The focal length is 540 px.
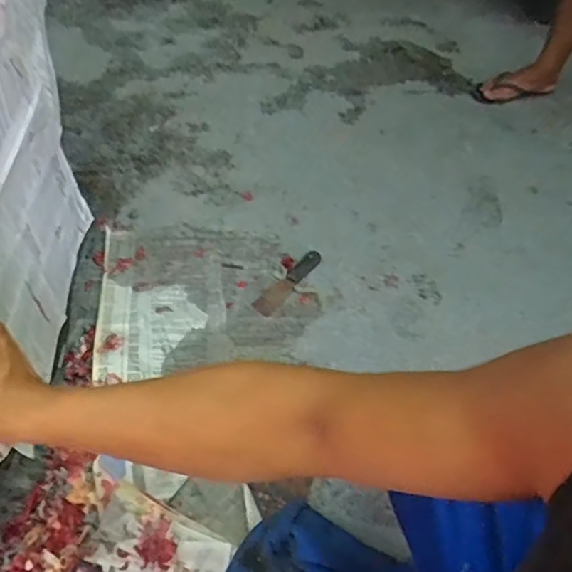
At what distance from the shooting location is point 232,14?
7.398ft

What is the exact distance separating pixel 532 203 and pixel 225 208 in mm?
778

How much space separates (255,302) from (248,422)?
2.443ft

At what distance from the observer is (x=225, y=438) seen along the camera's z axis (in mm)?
396

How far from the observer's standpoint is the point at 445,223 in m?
1.34

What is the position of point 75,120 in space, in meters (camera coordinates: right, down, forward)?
(-0.586, -0.459, 1.513)

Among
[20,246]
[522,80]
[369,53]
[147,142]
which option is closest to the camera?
[20,246]

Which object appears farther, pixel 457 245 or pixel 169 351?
pixel 457 245

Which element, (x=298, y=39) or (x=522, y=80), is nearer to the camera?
(x=522, y=80)

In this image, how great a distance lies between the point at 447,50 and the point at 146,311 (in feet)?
5.26

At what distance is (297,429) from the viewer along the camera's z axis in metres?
0.39

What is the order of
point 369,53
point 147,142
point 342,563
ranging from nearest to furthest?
1. point 342,563
2. point 147,142
3. point 369,53

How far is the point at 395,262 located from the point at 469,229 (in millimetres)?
234

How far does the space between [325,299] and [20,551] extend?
69.3 cm

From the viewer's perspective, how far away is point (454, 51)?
6.667 ft

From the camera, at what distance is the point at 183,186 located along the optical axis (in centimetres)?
137.3

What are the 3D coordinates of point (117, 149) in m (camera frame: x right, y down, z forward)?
(-0.456, -0.369, 1.476)

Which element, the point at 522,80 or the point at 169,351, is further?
the point at 522,80

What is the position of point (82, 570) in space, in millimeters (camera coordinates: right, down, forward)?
(-277, 387, 742)

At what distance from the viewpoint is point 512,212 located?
136.4 centimetres

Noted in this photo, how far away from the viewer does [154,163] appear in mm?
1450

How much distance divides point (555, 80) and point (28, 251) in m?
1.77

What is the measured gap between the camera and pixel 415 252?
4.103 feet
